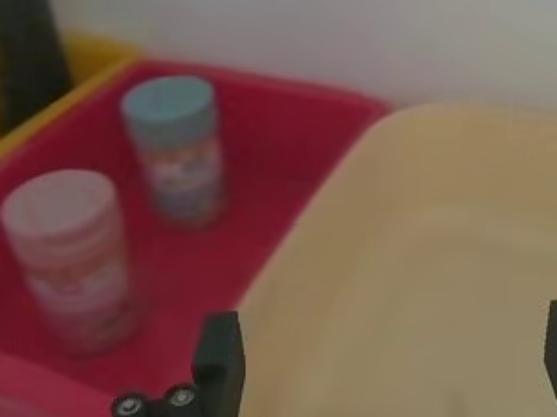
what's the real distance the surface at 132,368 to the surface at 303,342
A rough figure will do. 9 centimeters
Give me the depth of the surface at 132,368. A rough figure will do. 37 centimeters
Which of the surface at 303,342 and the surface at 259,238 is at the greater distance from the camera? the surface at 259,238
What is the distance between the camera and the surface at 402,335? A rough figure will do. 37 centimeters
I'd like the distance from the camera to the surface at 350,353. A rough figure will do. 37 centimeters
Camera-to-surface at 303,97 range? A rough figure will do. 43 centimeters
